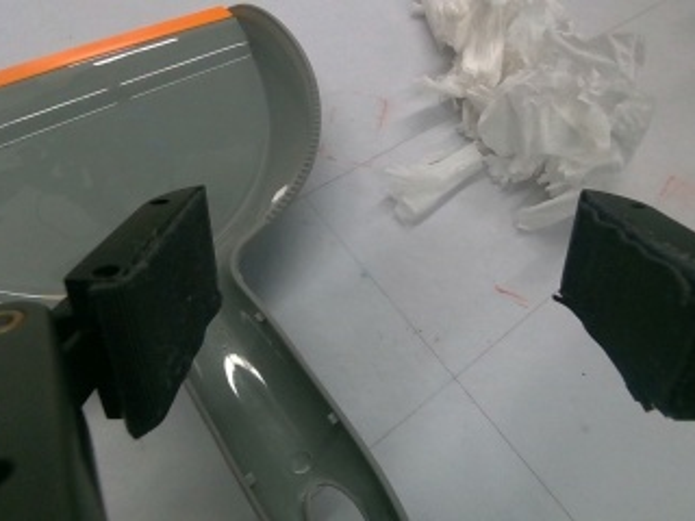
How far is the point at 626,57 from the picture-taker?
0.17 meters

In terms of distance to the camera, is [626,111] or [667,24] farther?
[667,24]

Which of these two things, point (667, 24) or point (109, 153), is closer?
point (109, 153)

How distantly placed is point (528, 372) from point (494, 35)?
0.14 m

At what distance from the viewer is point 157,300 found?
7.8 cm

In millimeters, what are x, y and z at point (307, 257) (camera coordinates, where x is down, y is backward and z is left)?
(-1, -179, 15)

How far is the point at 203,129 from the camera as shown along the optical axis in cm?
20.3

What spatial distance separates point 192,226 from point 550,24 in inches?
6.88

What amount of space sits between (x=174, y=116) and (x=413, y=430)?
16.1 cm

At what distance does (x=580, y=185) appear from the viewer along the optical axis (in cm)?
17.4

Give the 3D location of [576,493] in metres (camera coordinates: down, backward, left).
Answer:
(0.075, -0.147, -0.073)

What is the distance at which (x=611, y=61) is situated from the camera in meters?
0.17

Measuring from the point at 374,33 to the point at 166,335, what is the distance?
21.4 centimetres

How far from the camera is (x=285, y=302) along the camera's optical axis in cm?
16.9

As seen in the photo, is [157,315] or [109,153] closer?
[157,315]

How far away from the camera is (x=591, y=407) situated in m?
0.16

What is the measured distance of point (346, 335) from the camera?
0.17 metres

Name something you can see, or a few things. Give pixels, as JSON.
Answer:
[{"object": "handle", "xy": [276, 433]}]
